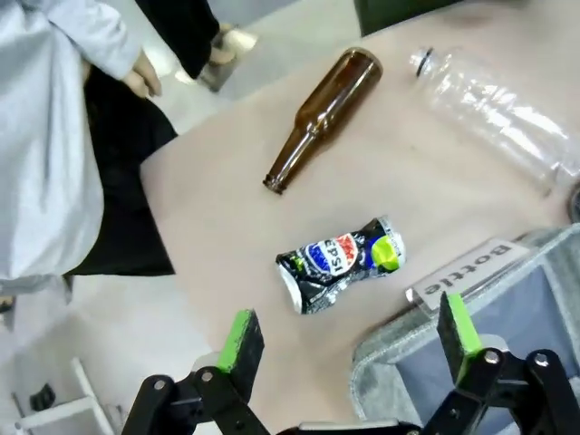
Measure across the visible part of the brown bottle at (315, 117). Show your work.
True size ≈ 4.6 cm
Edges: (302, 106), (335, 133)
Apparent size = √((335 - 302)² + (133 - 106)²) = 43 px
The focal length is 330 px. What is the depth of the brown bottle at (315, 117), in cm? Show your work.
Depth = focal length · true size / apparent size = 330 · 4.6 / 43 = 35.3 cm
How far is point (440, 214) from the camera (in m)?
0.337
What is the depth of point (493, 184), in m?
0.330
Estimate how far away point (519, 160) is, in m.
0.327
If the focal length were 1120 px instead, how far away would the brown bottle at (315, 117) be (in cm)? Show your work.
Depth = focal length · true size / apparent size = 1120 · 4.6 / 43 = 119.8 cm
